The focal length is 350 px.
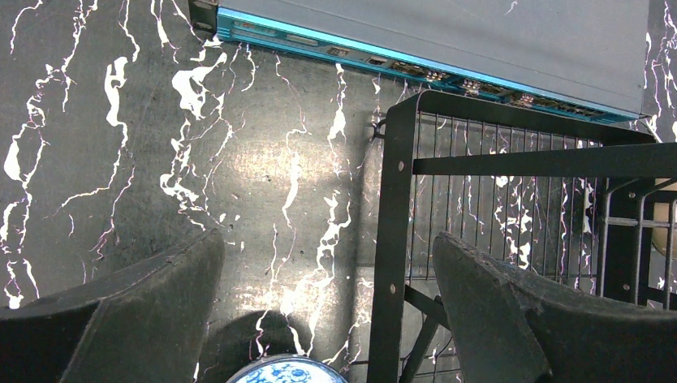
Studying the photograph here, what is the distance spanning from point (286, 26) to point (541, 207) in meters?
0.33

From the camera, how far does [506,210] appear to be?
1.235 feet

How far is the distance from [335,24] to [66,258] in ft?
0.87

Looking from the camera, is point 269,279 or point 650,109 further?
point 650,109

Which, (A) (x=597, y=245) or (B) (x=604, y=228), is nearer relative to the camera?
(B) (x=604, y=228)

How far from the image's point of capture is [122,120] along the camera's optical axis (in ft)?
0.85

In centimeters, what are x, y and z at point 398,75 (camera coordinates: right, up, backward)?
(5.6, 10.8, -32.7)

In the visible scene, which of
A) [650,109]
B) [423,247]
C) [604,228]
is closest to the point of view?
[423,247]

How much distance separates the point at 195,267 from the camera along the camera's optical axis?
0.380ft

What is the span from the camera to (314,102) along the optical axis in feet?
1.01

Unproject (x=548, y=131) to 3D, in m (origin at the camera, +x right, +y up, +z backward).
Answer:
(0.206, 0.059, -0.345)

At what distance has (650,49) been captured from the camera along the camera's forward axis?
1.492 ft

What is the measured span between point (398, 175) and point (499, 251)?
176mm

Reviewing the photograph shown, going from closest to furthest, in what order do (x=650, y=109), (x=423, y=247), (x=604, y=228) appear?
(x=423, y=247)
(x=604, y=228)
(x=650, y=109)

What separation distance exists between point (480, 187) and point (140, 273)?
1.114ft

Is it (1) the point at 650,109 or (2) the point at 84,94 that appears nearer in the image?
(2) the point at 84,94

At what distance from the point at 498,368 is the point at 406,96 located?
11.23 inches

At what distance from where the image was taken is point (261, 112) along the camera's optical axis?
0.29 metres

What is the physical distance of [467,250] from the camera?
11.4 cm

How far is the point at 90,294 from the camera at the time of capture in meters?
0.08

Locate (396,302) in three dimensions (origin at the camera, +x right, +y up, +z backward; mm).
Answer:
(43, -83, -262)

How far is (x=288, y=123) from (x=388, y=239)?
12.9cm

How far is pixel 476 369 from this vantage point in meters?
0.10
